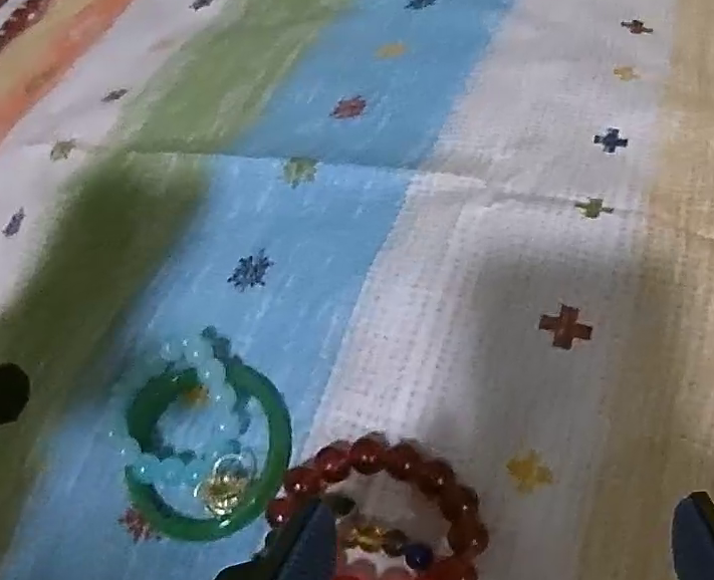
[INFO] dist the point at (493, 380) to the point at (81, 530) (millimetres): 182
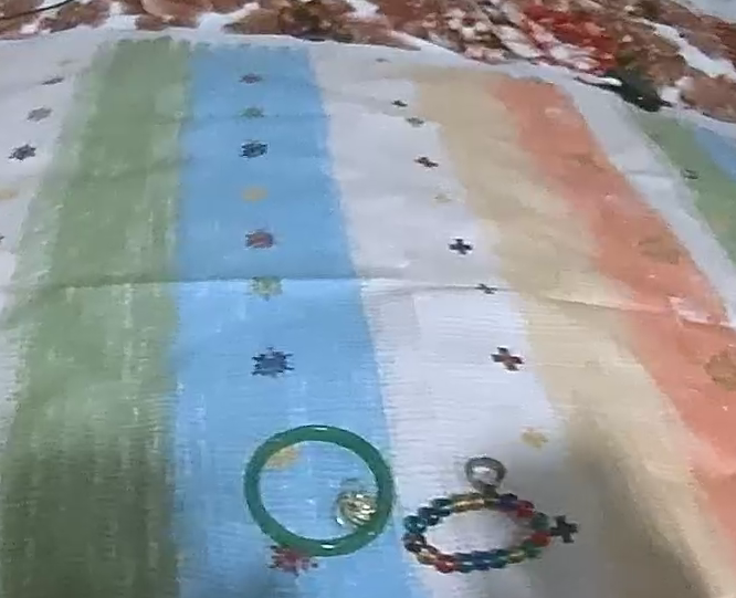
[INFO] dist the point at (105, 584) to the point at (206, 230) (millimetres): 258
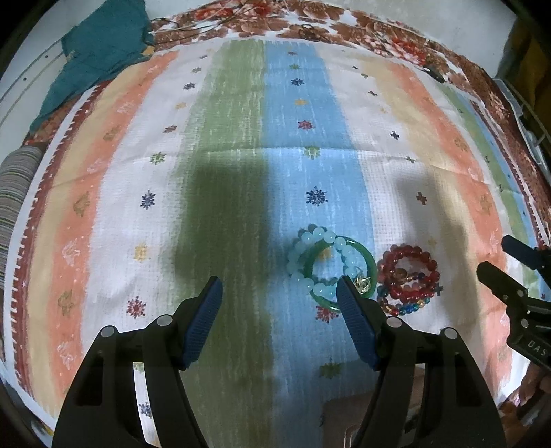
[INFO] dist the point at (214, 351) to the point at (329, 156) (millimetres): 242
